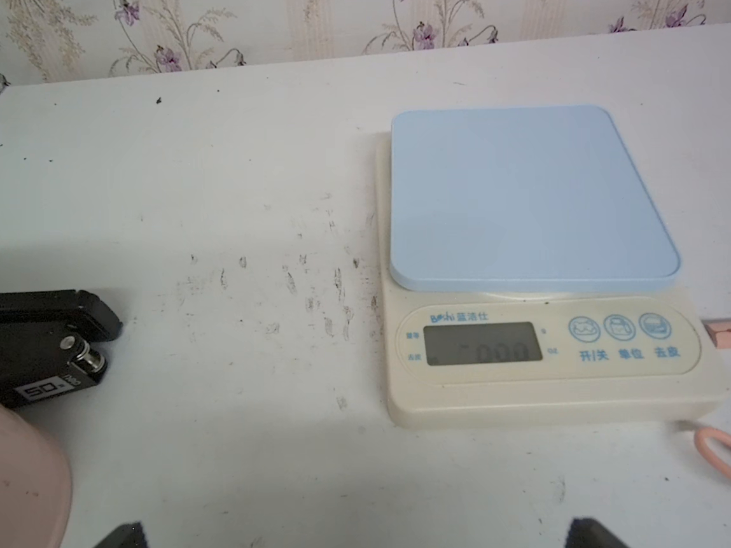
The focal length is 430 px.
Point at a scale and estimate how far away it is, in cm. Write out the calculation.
Pixel: (541, 323)
Opposite edges: (387, 272), (679, 259)
Size in the image = sqrt((679 - 387)^2 + (272 - 259)^2) = 292 px
Physical size ≈ 12.4 cm
Distance = focal length * physical size / size in the image = 430 * 12.4 / 292 = 18.3 cm
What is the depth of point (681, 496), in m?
0.160
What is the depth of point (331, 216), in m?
0.259
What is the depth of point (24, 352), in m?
0.183
